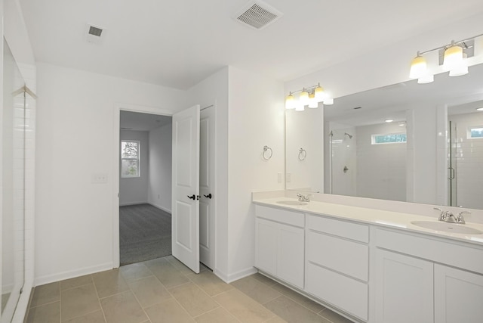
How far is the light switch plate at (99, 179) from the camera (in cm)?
305.3
